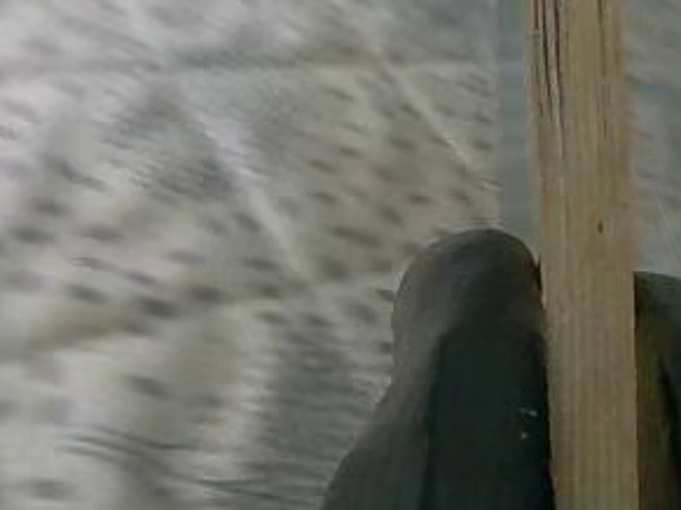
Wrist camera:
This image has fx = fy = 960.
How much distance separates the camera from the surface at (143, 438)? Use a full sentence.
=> In camera coordinates, the surface at (143, 438) has a depth of 0.253 m.
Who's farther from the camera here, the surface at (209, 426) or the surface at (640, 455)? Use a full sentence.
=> Of the surface at (209, 426) and the surface at (640, 455), the camera is farther from the surface at (209, 426).
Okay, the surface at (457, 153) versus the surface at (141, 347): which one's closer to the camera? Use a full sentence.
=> Between the surface at (457, 153) and the surface at (141, 347), the one closer to the camera is the surface at (141, 347).
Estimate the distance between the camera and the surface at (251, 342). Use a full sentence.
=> From the lens, the surface at (251, 342) is about 0.284 m away.
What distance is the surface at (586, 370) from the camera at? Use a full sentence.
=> From where the picture was taken, the surface at (586, 370) is about 0.071 m away.
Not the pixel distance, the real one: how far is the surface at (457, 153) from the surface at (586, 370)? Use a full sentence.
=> The 3D distance between the surface at (457, 153) and the surface at (586, 370) comes to 0.313 m.
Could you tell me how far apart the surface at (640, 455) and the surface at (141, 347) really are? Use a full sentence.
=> Measured point to point, the surface at (640, 455) and the surface at (141, 347) are 0.216 m apart.
